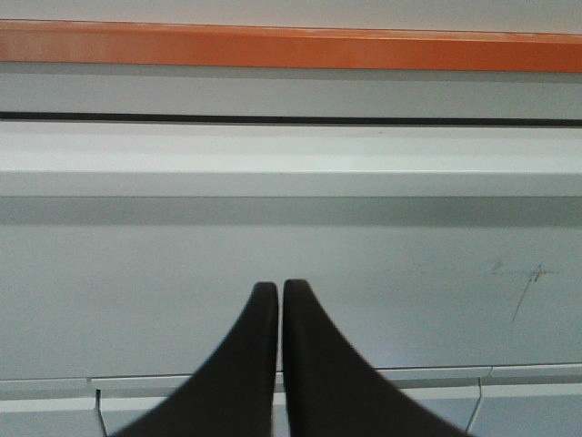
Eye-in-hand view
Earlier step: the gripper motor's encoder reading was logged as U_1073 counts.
1. Which is nearer in depth, the white panel near (409, 274) or the point at (25, 190)?
the point at (25, 190)
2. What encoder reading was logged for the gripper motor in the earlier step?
The gripper motor's encoder reading was logged as U_1073 counts.
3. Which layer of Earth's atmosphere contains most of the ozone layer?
The stratosphere
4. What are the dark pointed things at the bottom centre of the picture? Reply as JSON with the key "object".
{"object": "gripper fingers"}
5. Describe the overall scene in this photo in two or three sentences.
The view is filled with pale grey, smooth surfaces divided by horizontal edges and dark lines, with an orange strip running across. Two dark, pointed gripper fingers reach up from the bottom, close together. Some thin dark scratches or marks show on the grey surface.
